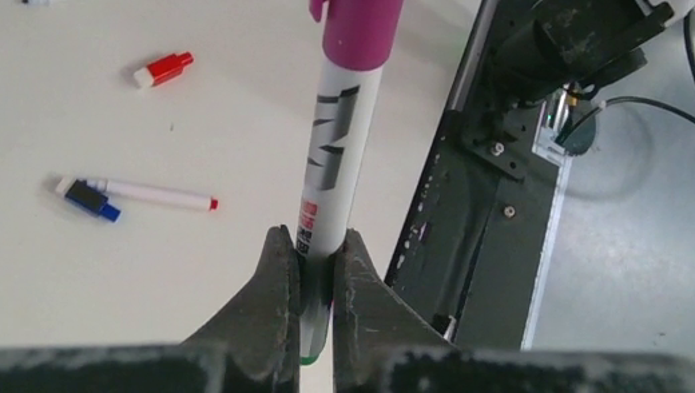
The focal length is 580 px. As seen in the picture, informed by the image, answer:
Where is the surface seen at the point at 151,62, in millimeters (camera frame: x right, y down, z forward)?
(-139, -95, 396)

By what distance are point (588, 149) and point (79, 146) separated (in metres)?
0.44

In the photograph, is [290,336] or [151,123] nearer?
[290,336]

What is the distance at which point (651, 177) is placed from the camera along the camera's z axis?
1.894 feet

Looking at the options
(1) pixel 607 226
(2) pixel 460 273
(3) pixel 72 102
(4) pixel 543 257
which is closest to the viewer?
(3) pixel 72 102

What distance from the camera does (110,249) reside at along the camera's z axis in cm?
35.4

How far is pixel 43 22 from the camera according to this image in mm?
371

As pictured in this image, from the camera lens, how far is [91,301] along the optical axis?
34.2 cm

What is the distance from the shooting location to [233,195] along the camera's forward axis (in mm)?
396

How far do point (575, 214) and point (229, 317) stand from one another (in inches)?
19.11

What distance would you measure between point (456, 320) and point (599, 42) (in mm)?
226

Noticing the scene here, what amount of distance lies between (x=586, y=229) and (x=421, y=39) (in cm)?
22.4

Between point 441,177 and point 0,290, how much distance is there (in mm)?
320

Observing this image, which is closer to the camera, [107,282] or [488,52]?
[107,282]

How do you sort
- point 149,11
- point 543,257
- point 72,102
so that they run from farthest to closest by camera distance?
1. point 543,257
2. point 149,11
3. point 72,102

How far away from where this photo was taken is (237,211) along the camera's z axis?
1.294ft

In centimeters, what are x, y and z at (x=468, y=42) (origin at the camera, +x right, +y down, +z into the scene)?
(11.1, -14.3, 53.0)

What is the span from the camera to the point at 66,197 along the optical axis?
1.124ft

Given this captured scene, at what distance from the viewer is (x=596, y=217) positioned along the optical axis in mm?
531

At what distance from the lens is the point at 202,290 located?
37.1 cm

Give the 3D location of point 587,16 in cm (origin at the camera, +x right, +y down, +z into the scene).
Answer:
(16.9, -12.7, 40.5)

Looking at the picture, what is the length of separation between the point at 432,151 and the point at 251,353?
16.58 inches

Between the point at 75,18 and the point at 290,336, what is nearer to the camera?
the point at 290,336
